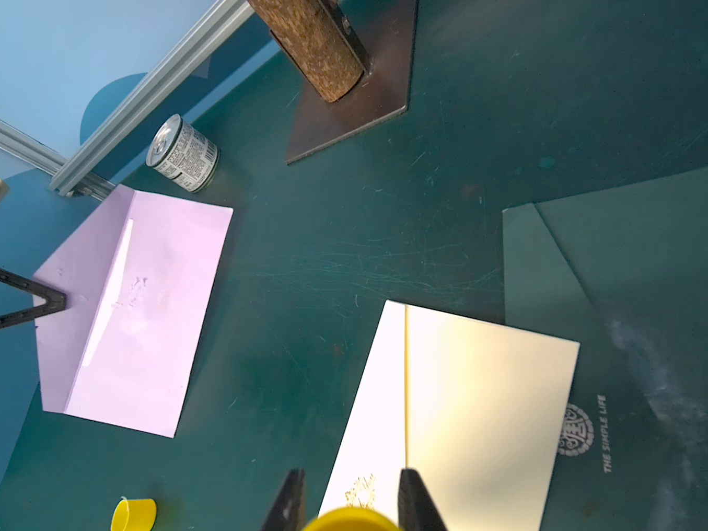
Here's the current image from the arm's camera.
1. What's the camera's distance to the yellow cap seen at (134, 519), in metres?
around 0.300 m
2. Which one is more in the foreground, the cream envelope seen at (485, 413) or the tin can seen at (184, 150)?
the cream envelope
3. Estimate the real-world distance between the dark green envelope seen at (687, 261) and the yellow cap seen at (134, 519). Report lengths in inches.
around 16.1 in
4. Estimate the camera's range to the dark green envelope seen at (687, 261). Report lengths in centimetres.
around 15.5 cm
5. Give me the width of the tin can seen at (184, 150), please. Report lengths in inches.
around 3.6 in
